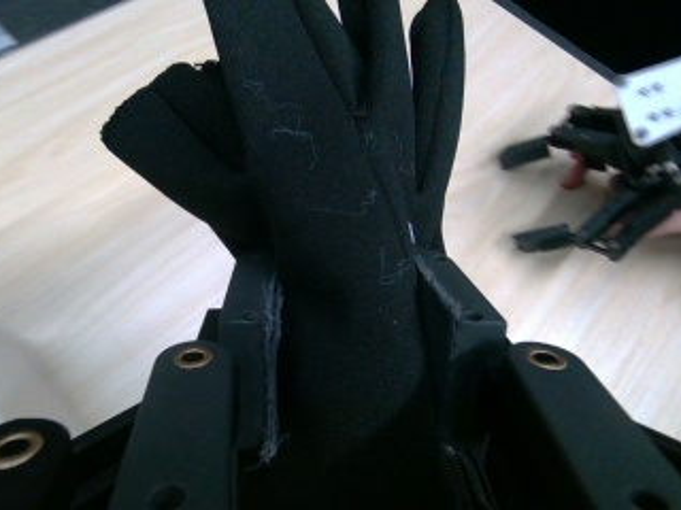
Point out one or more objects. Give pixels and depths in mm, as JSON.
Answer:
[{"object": "glove", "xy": [350, 213], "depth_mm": 89}]

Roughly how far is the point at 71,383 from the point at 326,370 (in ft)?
0.839

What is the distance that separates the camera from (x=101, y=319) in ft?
0.960

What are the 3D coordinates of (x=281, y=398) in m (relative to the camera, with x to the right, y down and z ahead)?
(-0.011, 0.027, 0.087)

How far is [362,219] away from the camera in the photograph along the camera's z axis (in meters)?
0.089

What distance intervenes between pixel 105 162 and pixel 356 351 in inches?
12.98

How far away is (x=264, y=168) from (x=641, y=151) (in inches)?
13.13

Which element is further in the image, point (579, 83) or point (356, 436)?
point (579, 83)

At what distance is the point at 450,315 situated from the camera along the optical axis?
0.079 meters

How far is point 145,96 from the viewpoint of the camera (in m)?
0.099

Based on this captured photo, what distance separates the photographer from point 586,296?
0.385 meters

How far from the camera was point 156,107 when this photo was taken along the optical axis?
9.9 cm

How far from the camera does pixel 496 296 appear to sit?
36.7cm

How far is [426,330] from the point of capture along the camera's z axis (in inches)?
3.43

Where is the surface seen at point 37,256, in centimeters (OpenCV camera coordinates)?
(-21.0, 0.1, 30.1)

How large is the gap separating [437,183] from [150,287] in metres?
0.248

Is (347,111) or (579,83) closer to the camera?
(347,111)
